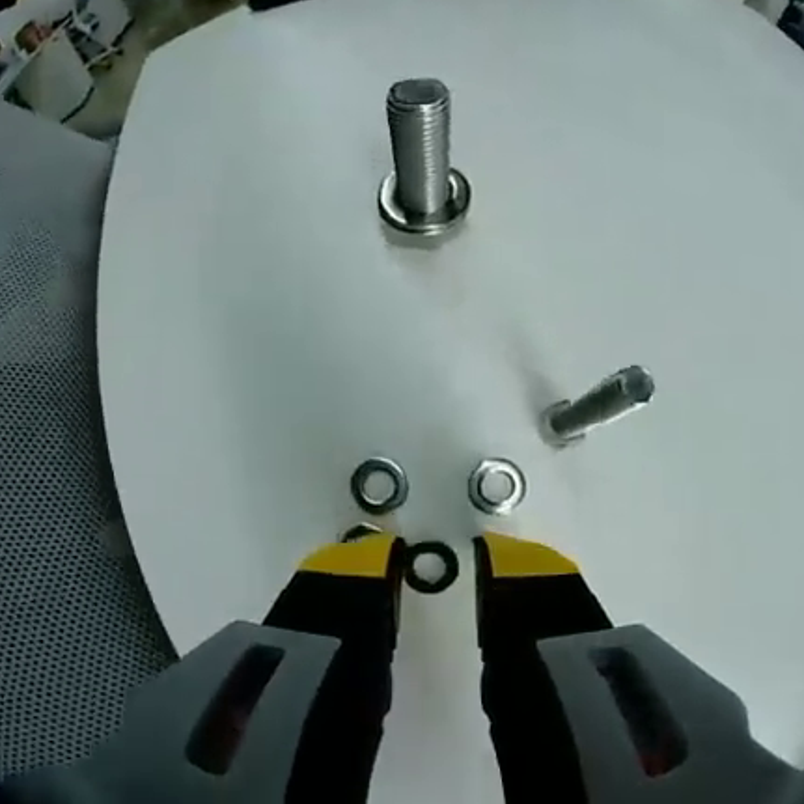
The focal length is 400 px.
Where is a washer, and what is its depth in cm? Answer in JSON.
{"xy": [377, 465], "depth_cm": 13.3}
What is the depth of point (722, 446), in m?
0.13
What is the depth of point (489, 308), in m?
0.15
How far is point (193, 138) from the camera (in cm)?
19.5
